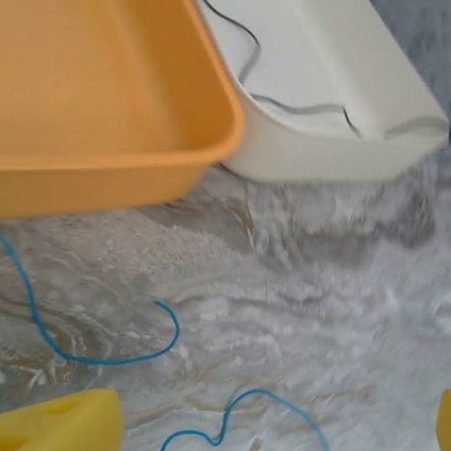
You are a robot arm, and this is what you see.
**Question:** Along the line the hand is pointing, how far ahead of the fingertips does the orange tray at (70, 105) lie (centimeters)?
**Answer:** 24.2

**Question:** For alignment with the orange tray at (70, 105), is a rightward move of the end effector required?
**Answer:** nope

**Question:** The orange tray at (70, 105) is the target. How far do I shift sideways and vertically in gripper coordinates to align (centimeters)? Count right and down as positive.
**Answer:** -14.8, -4.1

